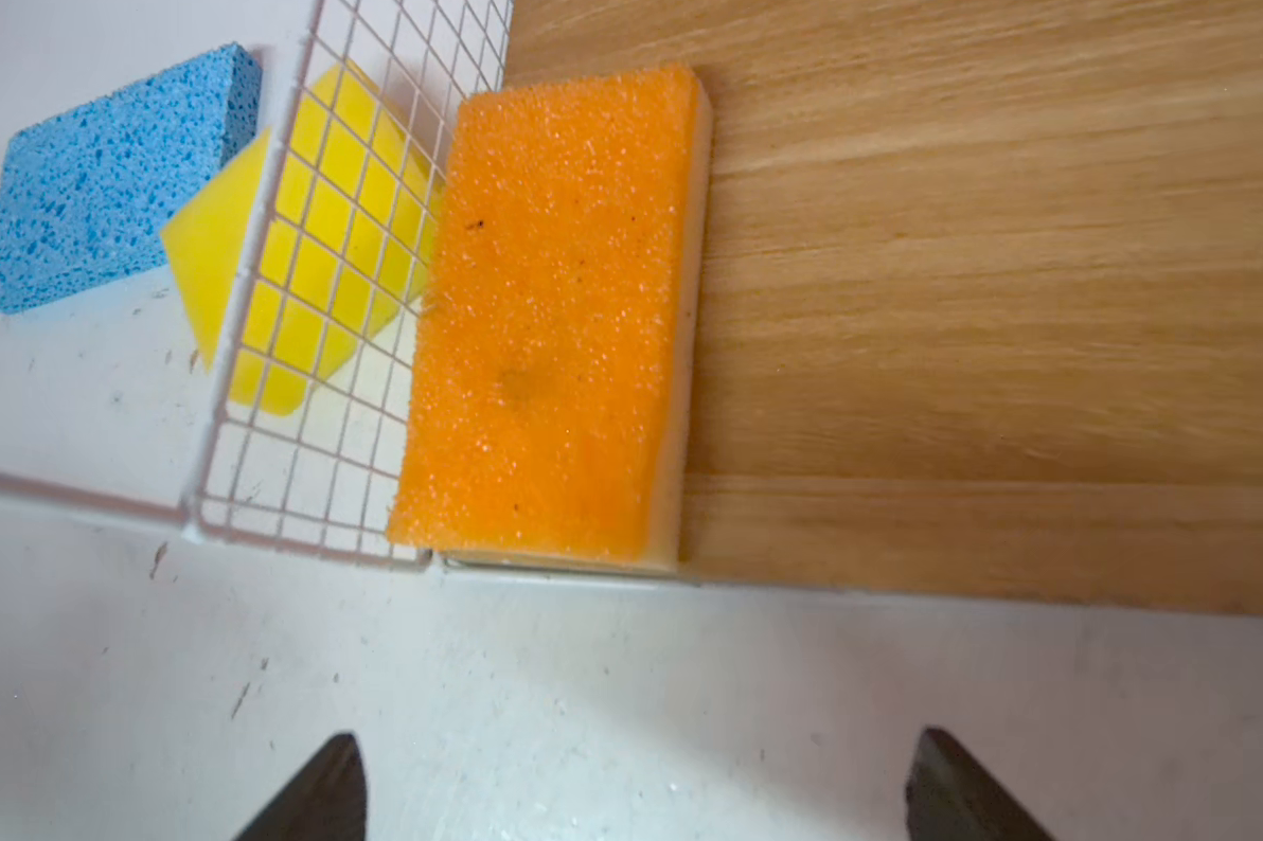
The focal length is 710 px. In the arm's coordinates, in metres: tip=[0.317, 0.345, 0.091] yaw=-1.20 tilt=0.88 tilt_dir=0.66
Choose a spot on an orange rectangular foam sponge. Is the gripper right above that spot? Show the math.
Orange rectangular foam sponge: pixel (556, 321)
Where the gripper would land: (731, 722)
Offset right in the image ≈ -0.030 m
Offset up in the image ≈ 0.083 m
Image right, in the arm's axes = (cos(yaw), sin(yaw)) = (cos(-1.20), sin(-1.20)) = (0.362, -0.932)
Image up, in the arm's axes = (-sin(yaw), cos(yaw)) = (0.932, 0.362)
Move = offset right × image right + offset up × image up = -0.030 × (0.362, -0.932) + 0.083 × (0.932, 0.362) = (0.066, 0.058) m
Target = tip + move = (0.317, 0.345) + (0.066, 0.058) = (0.383, 0.403) m
Length of the move = √(0.066² + 0.058²) = 0.088 m
Lined up (within 0.02 m)? 0.088 ≥ 0.02, so no
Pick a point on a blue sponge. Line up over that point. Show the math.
Blue sponge: pixel (105, 166)
Where the gripper would land: (731, 722)
Offset right in the image ≈ -0.229 m
Offset up in the image ≈ 0.182 m
Image right, in the arm's axes = (cos(yaw), sin(yaw)) = (cos(-1.20), sin(-1.20)) = (0.362, -0.932)
Image up, in the arm's axes = (-sin(yaw), cos(yaw)) = (0.932, 0.362)
Move = offset right × image right + offset up × image up = -0.229 × (0.362, -0.932) + 0.182 × (0.932, 0.362) = (0.087, 0.279) m
Target = tip + move = (0.317, 0.345) + (0.087, 0.279) = (0.404, 0.624) m
Length of the move = √(0.087² + 0.279²) = 0.292 m
Lined up already (within 0.02 m)? 0.292 ≥ 0.02, so no
